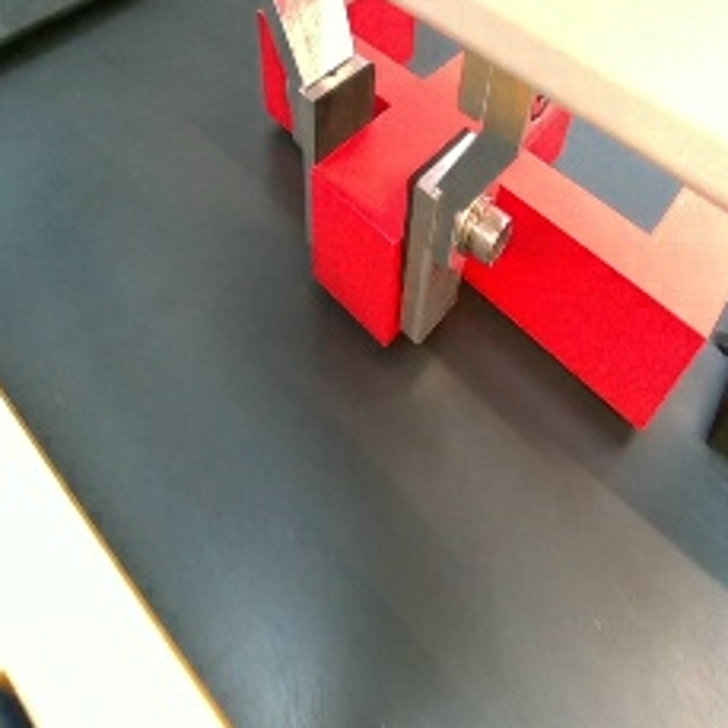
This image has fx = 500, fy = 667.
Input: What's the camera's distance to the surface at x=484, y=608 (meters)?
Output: Approx. 0.115 meters
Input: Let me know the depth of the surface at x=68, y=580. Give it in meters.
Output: Approx. 0.060 meters
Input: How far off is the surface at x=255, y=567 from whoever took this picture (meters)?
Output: Approx. 0.116 meters
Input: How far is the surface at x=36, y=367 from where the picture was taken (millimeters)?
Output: Approx. 138 millimeters
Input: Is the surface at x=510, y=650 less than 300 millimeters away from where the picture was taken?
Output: Yep
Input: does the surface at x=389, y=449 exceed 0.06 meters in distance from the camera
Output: Yep
